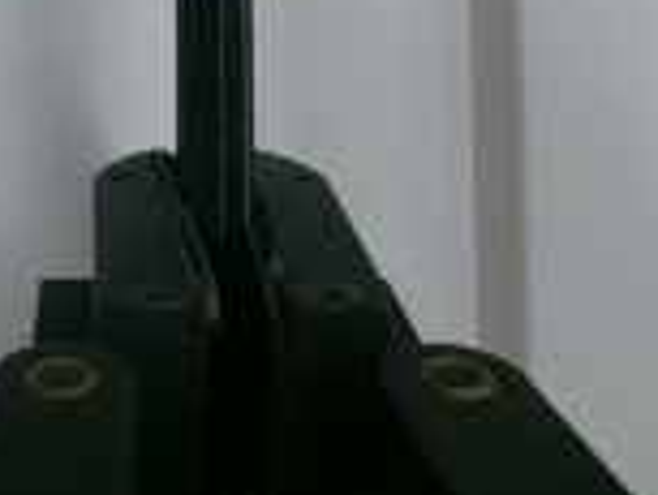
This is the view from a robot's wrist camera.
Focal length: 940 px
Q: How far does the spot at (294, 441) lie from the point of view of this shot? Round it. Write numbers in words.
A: three inches
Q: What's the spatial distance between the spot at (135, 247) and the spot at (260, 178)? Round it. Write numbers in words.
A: one inch
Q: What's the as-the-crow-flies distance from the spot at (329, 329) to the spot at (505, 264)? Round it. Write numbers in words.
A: eight inches
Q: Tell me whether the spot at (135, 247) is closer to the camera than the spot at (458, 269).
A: yes
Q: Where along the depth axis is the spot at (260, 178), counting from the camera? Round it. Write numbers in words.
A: four inches
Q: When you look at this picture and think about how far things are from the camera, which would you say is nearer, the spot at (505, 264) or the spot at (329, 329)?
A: the spot at (329, 329)
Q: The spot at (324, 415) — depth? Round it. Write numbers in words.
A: three inches
